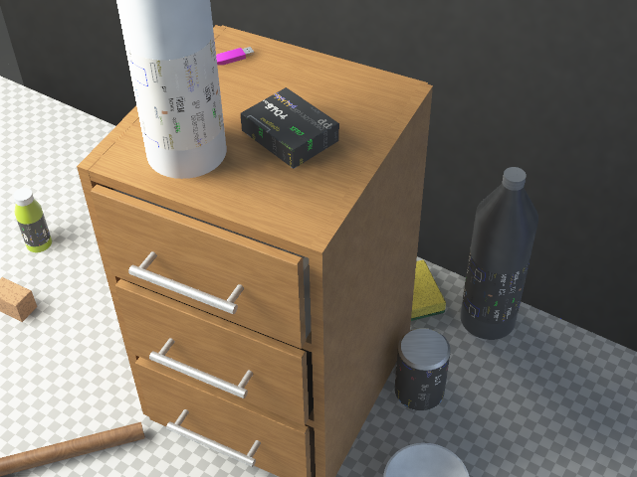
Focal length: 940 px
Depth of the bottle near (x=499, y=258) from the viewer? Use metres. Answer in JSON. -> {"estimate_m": 1.34}
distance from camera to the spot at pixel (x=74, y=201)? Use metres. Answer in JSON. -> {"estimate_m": 1.70}
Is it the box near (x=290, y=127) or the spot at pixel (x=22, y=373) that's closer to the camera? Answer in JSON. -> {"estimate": "box near (x=290, y=127)"}
